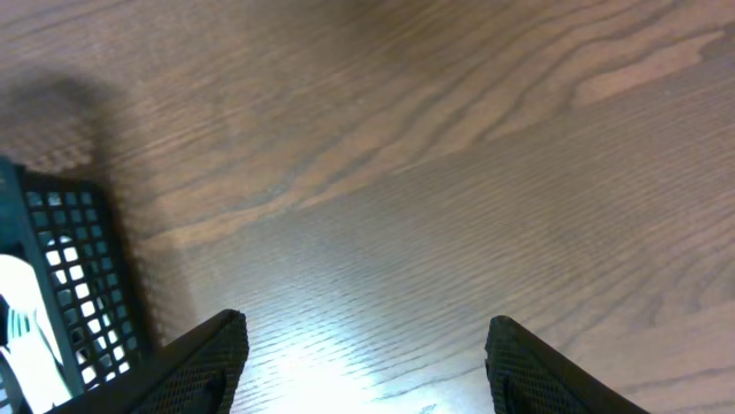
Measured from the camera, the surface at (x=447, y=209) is 28.7 cm away.
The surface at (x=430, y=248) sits 28.8 cm from the camera.
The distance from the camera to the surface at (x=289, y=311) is 29.3 cm.
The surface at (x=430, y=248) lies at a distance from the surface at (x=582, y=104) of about 16.0 cm.
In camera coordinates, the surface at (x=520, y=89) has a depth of 28.1 cm.
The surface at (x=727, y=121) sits 27.9 cm from the camera.
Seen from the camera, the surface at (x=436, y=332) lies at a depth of 29.1 cm.
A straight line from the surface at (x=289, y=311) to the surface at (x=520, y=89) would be 24.6 cm long.
